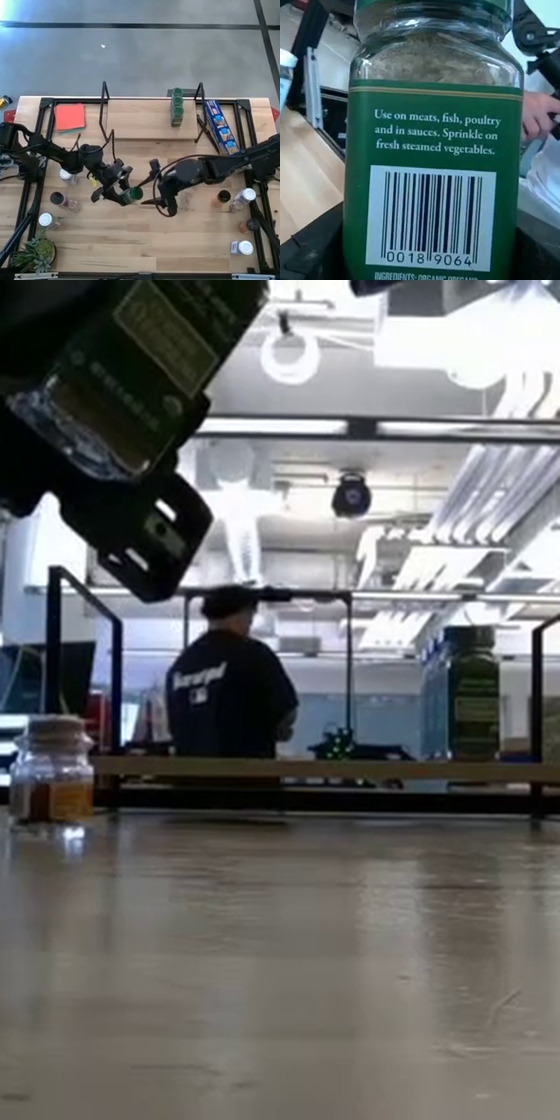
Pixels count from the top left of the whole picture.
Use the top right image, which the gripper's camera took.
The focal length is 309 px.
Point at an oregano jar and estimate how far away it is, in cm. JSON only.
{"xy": [433, 145], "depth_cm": 7.3}
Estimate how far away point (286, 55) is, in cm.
45.8
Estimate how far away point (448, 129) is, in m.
0.07
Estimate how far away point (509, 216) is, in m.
0.07
